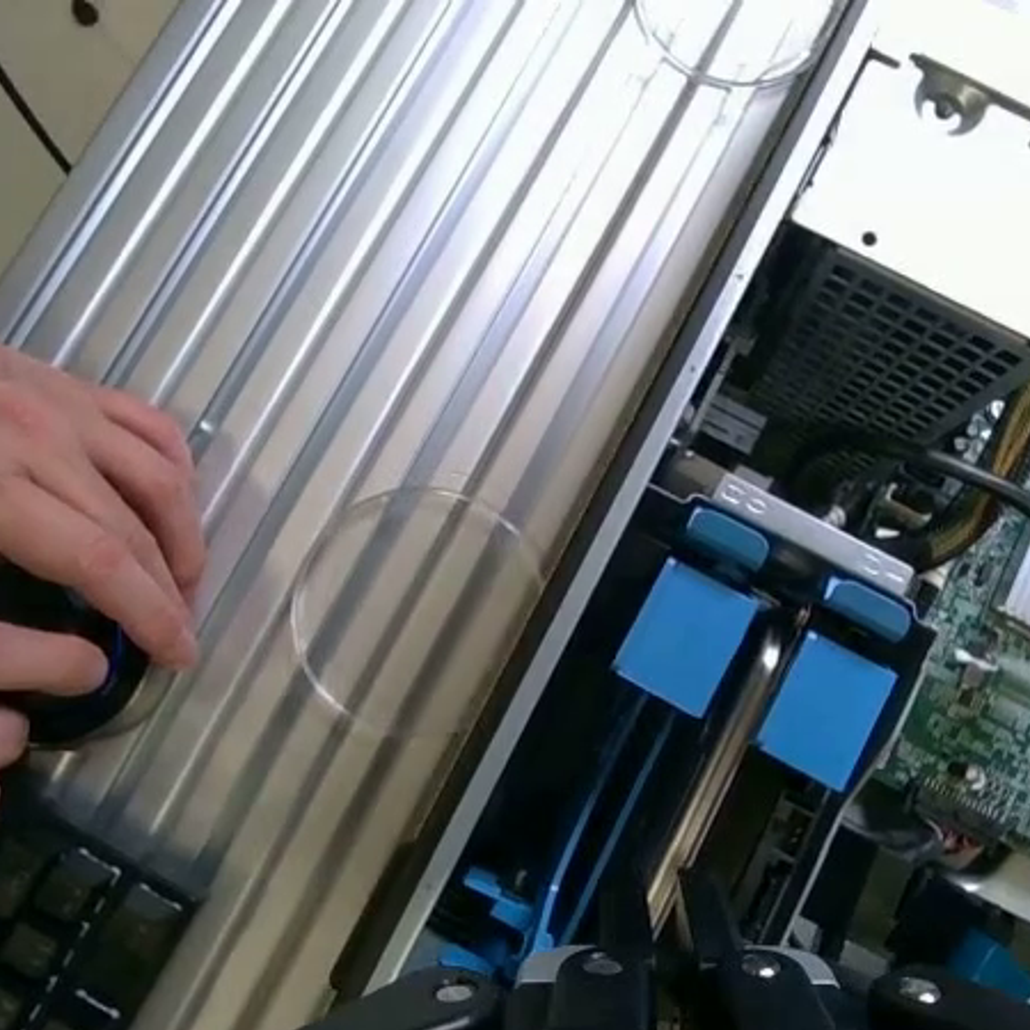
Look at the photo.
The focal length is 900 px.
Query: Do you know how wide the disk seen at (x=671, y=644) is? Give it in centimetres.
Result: 2.1 centimetres
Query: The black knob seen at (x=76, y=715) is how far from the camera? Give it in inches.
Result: 11.9 inches
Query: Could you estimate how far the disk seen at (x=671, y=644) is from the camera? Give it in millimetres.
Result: 181 millimetres
